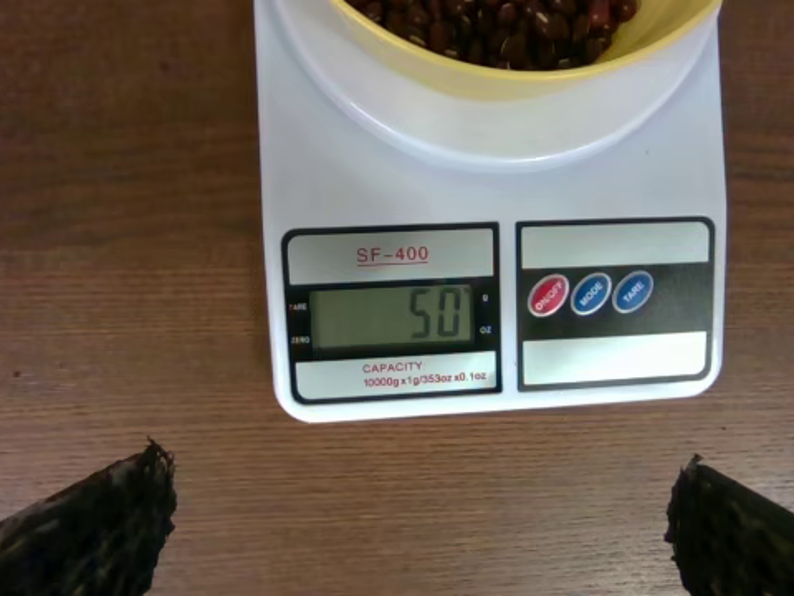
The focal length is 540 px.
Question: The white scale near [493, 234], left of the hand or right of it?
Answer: Right, that's it.

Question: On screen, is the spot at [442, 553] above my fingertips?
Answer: No.

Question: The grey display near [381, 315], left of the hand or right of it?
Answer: Left, that's it.

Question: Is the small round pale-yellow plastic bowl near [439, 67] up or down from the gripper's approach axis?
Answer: The gripper should go up.

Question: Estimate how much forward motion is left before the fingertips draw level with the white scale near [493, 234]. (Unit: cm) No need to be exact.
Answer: Roughly 9 centimeters.

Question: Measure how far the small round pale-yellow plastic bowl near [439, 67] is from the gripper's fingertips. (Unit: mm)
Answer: About 84 millimeters.

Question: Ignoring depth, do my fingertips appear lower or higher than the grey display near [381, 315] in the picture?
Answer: The fingertips are lower in the picture.

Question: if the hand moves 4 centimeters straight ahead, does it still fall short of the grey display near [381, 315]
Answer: yes

